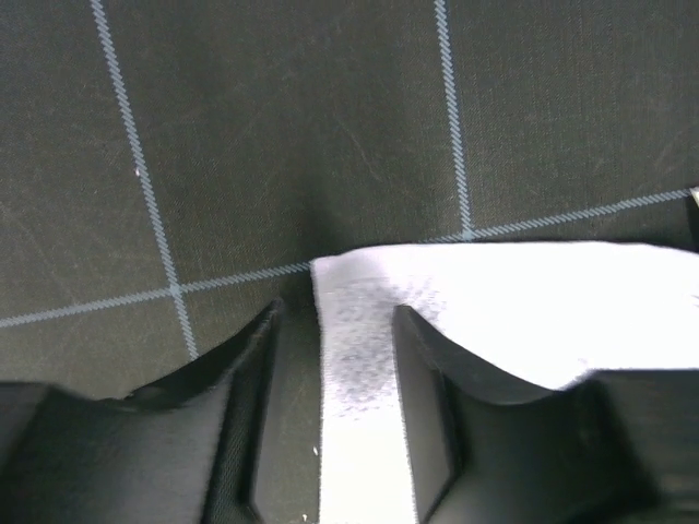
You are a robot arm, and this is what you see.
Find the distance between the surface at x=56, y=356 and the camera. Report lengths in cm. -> About 15.4 centimeters
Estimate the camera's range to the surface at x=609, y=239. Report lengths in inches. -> About 6.0 inches
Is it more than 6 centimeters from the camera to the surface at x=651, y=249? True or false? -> True
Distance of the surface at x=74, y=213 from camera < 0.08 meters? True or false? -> False
